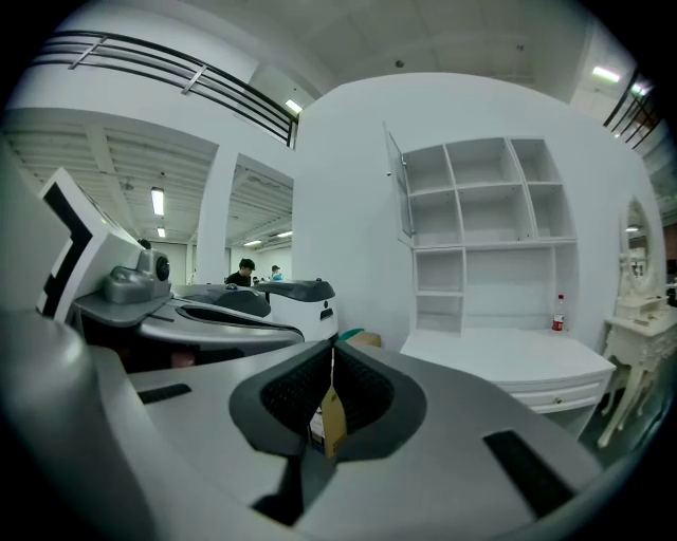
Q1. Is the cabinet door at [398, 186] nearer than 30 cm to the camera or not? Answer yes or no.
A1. No

